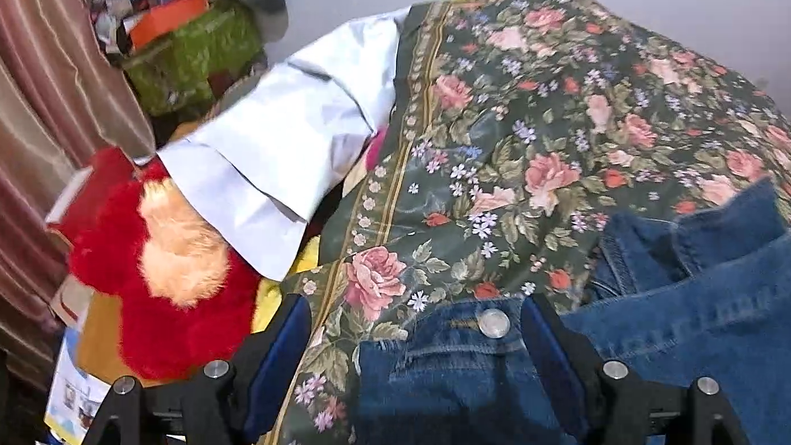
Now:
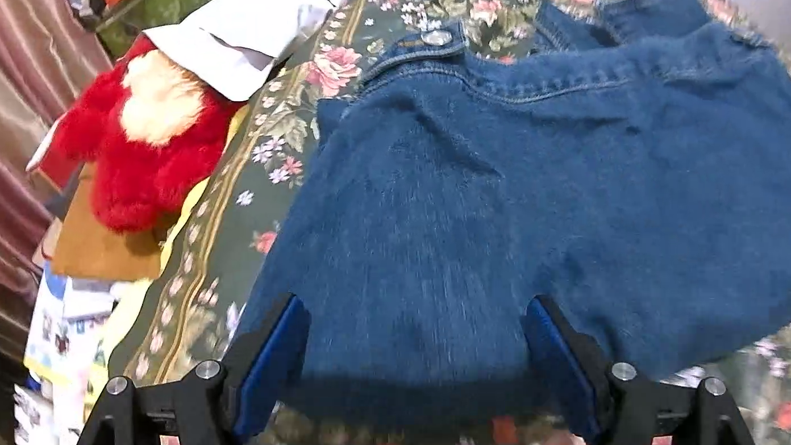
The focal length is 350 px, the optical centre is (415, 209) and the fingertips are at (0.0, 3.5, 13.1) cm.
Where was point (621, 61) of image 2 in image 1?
[681, 310]
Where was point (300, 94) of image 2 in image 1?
[340, 320]
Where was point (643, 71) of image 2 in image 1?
[699, 320]
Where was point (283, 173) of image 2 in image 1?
[327, 417]
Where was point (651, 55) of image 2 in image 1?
[711, 299]
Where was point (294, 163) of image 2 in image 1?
[337, 405]
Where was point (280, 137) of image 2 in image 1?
[322, 374]
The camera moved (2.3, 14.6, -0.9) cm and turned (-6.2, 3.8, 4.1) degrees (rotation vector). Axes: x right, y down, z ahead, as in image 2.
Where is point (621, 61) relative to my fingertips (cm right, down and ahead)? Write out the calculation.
Match in image 1: (681, 310)
Lens distortion: too large to triangulate
Estimated depth: about 21.2 cm
Right of the camera: about 15.5 cm
Down from the camera: about -11.1 cm
From the fingertips = (right, down, depth) - fingertips = (15.5, -11.1, 21.2) - (0.0, 3.5, 13.1) = (15.5, -14.6, 8.1) cm
Between the fingers? no
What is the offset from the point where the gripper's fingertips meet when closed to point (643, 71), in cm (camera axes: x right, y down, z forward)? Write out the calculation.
Match in image 1: (699, 320)
Lens distortion: too large to triangulate
Estimated depth: about 20.3 cm
Right of the camera: about 16.8 cm
Down from the camera: about -10.1 cm
From the fingertips = (right, down, depth) - fingertips = (16.8, -10.1, 20.3) - (0.0, 3.5, 13.1) = (16.8, -13.6, 7.2) cm
Between the fingers? no
